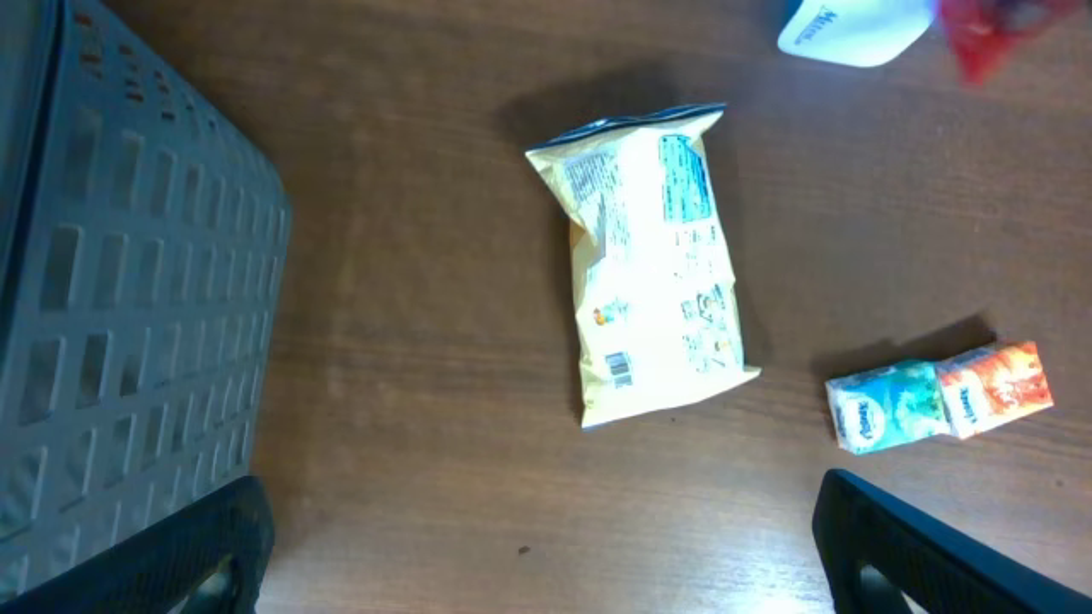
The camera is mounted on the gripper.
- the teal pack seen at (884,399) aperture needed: 7.7 cm
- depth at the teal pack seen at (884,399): 39.7 cm
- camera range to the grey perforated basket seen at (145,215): 21.4 cm
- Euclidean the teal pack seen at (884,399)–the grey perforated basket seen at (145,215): 45.1 cm
